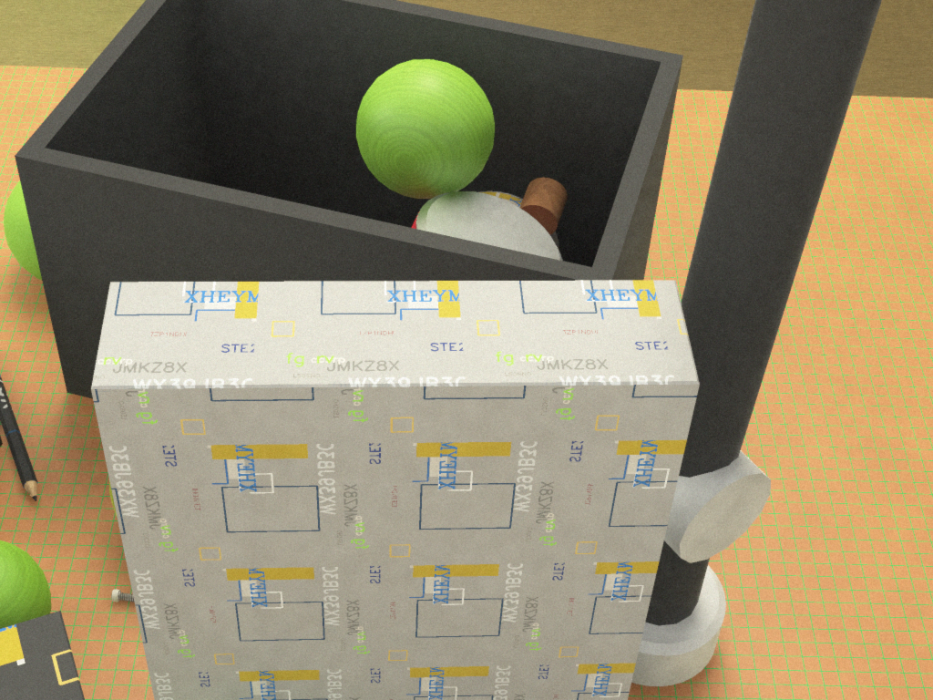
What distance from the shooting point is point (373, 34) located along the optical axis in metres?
0.83

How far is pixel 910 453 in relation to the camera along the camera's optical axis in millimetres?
826

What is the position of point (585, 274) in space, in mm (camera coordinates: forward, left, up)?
(667, -55, 35)

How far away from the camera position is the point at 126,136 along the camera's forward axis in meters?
0.81

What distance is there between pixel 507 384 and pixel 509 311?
35mm

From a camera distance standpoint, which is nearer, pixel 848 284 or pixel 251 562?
pixel 251 562

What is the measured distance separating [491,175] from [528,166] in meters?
0.03

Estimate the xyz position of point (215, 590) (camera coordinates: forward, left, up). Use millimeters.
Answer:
(557, 97, -93)

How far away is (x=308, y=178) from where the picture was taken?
924mm

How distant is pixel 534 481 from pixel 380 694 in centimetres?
15.1

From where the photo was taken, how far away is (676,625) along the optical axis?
2.275 ft

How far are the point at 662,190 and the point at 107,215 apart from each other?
0.41m

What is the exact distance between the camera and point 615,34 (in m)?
2.33

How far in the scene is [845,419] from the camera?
0.84 m

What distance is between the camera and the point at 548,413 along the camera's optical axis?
495mm

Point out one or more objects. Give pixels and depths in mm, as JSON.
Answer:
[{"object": "box", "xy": [393, 482], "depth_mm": 517}]

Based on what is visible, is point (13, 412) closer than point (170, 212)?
No
